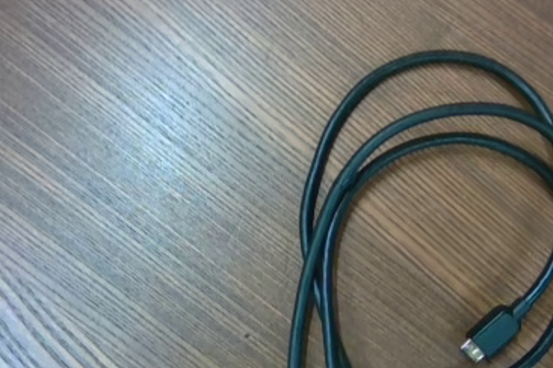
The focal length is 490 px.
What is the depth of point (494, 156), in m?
0.23
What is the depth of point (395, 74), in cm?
23.3
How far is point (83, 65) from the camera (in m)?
0.23
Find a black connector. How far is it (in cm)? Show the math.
Location: (496, 329)
Opposite edges: (469, 356), (512, 312)
Apparent size = √((512 - 469)² + (356 - 312)²) = 62 px
True size ≈ 2.7 cm
Distance = focal length × true size / apparent size = 490 × 2.7 / 62 = 21.3 cm
